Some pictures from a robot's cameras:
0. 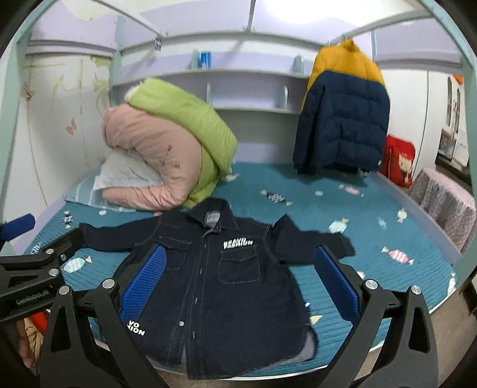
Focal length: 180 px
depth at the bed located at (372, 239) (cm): 59.1
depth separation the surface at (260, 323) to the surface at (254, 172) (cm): 76.3
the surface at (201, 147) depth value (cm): 75.0
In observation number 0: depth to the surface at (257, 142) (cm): 121.6
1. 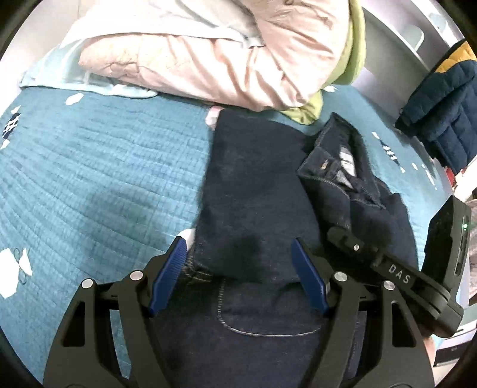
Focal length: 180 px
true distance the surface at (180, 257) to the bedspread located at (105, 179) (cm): 14.9
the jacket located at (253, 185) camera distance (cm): 20.0
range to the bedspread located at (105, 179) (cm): 16.9
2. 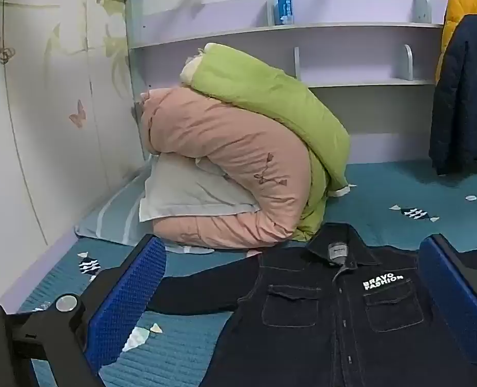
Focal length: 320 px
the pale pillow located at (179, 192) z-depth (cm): 90.0
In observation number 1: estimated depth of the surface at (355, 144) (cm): 31.4
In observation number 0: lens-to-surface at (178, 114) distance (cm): 70.0
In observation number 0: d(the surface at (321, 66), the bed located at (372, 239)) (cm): 83.4
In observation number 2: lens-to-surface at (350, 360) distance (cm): 50.3
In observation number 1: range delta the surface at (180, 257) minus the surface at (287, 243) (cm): -7.0
